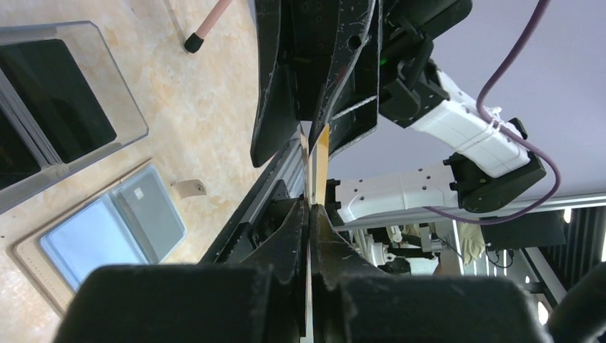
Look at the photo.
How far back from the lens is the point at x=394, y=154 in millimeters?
843 mm

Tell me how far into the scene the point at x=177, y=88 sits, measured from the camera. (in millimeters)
412 mm

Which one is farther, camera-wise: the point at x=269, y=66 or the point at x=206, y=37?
The point at x=206, y=37

